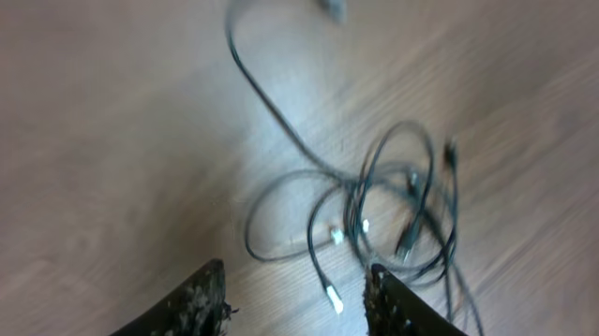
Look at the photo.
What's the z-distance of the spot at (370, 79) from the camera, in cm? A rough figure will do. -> It's about 35 cm away.
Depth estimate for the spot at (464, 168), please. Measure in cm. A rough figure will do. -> Approximately 38 cm.
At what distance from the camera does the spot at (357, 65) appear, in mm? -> Roughly 352 mm from the viewpoint.
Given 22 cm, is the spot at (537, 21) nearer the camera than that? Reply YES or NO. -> NO.
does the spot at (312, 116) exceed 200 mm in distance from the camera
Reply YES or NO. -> YES.
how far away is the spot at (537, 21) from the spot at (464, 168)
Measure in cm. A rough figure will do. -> ~21 cm
